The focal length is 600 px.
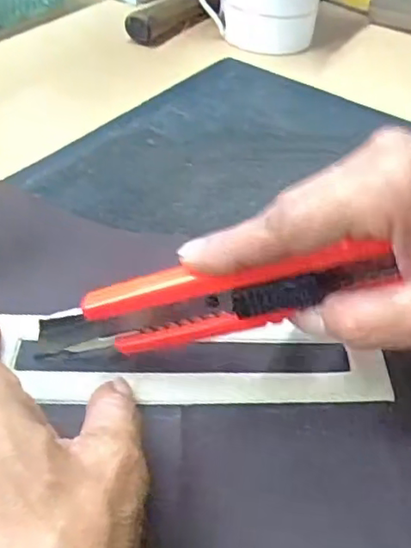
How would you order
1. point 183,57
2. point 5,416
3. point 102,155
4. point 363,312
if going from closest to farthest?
point 5,416, point 363,312, point 102,155, point 183,57

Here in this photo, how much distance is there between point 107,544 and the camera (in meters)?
0.143

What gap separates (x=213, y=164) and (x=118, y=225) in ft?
0.246

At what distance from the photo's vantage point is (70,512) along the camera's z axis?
14.6 cm

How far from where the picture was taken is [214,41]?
1.679 ft

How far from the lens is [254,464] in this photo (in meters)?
0.213

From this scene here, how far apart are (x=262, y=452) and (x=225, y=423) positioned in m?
0.017

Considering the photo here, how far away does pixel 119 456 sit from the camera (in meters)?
0.168

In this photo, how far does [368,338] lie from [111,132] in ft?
0.722

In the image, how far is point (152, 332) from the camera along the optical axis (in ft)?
0.750

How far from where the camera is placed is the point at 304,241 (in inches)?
7.40

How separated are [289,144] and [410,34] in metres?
0.281

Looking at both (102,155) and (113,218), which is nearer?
(113,218)

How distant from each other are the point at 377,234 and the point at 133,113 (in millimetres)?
229

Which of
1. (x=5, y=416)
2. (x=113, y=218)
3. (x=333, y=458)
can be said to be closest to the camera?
(x=5, y=416)

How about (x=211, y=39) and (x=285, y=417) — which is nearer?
(x=285, y=417)

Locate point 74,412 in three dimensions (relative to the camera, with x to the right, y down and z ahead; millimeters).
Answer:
(-47, 49, 225)

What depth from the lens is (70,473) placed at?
0.156 m

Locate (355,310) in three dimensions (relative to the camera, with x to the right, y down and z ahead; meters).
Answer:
(0.049, 0.012, 0.196)

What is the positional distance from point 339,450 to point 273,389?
0.106 ft

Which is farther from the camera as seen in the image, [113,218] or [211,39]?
[211,39]

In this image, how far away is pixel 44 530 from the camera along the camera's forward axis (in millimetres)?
140

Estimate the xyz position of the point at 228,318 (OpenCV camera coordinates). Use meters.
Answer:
(0.008, 0.016, 0.222)
